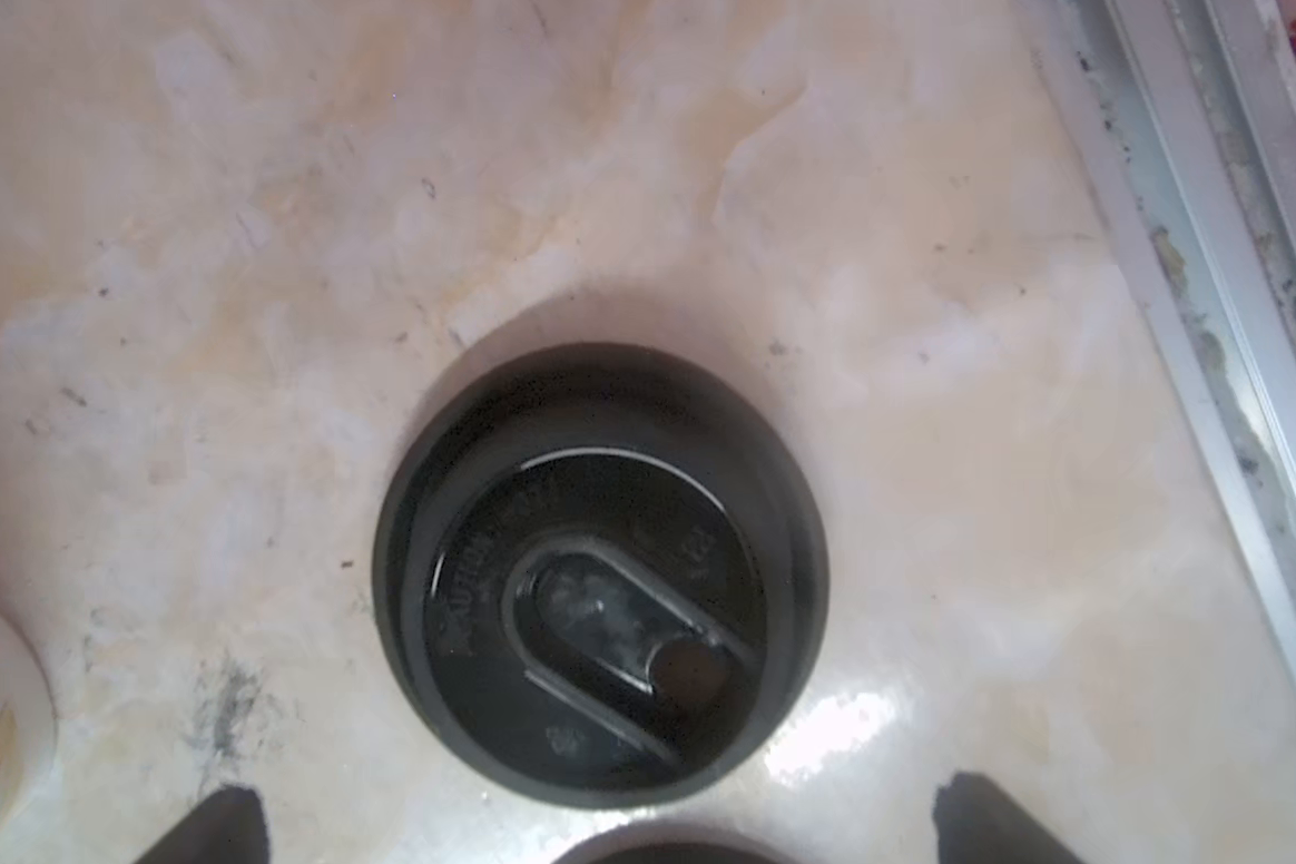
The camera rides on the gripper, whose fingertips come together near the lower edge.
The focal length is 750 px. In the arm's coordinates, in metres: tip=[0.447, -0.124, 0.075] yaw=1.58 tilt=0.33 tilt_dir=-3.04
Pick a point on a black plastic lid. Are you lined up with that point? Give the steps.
Black plastic lid: pixel (601, 561)
Where the gripper would land: (603, 676)
Error right in the picture ~ -0.001 m
Error up in the picture ~ 0.021 m
Picture right, in the arm's axes = (cos(yaw), sin(yaw)) = (cos(1.58), sin(1.58)) = (-0.009, 1.000)
Picture up, in the arm's axes = (-sin(yaw), cos(yaw)) = (-1.000, -0.009)
Move = error right * picture right + error up * picture up = -0.001 * (-0.009, 1.000) + 0.021 * (-1.000, -0.009) = (-0.021, -0.001) m
New position = tip + move = (0.447, -0.124) + (-0.021, -0.001) = (0.426, -0.125) m
Distance to move = sqrt((-0.021)**2 + (-0.001)**2) = 0.021 m
Lined up (within 0.02 m)? 0.021 >= 0.02, so no
